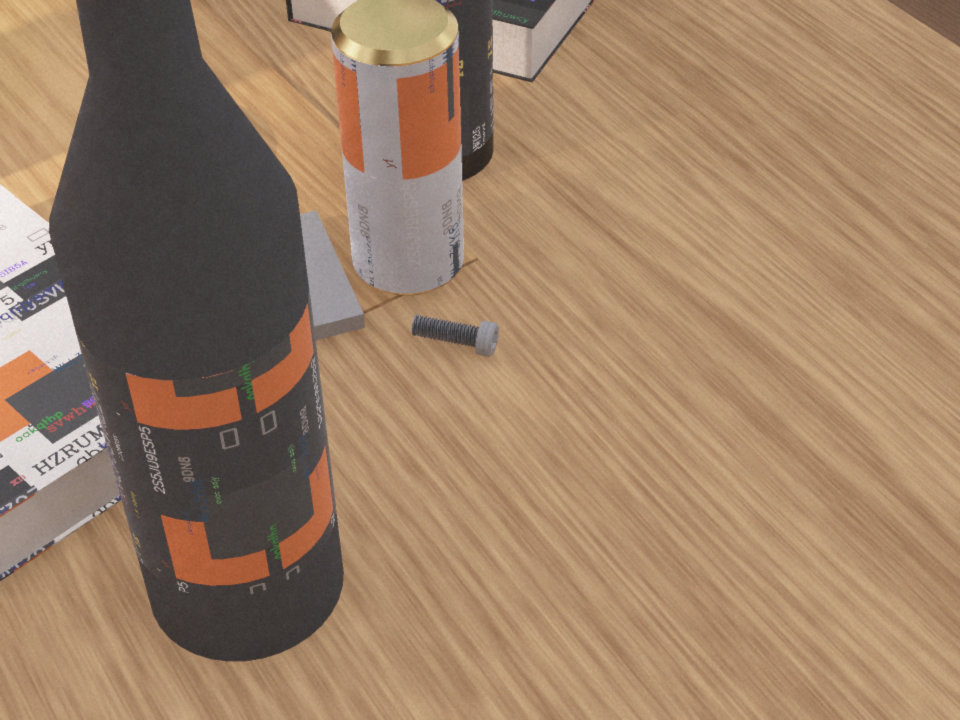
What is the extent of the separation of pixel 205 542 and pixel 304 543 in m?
0.039

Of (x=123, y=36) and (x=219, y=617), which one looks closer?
(x=123, y=36)

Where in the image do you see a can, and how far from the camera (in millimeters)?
(401,142), 648 millimeters

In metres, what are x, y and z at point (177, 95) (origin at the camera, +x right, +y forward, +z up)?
(-0.084, 0.426, 0.073)

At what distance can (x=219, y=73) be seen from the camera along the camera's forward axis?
2.779 feet

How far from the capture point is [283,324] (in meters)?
0.477

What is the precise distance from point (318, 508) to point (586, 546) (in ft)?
0.397

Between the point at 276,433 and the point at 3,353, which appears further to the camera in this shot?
the point at 3,353

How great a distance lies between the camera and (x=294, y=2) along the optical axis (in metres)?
0.879

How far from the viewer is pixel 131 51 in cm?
41.3

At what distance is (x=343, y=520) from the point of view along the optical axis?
0.622 m

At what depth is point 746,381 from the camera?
0.675 m

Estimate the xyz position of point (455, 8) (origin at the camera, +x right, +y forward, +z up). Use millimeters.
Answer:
(-11, 705, 162)

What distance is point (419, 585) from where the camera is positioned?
1.963ft

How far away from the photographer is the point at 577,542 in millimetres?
612

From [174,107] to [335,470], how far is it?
246 millimetres

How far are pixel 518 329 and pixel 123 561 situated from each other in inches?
8.13

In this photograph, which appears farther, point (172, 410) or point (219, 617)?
point (219, 617)
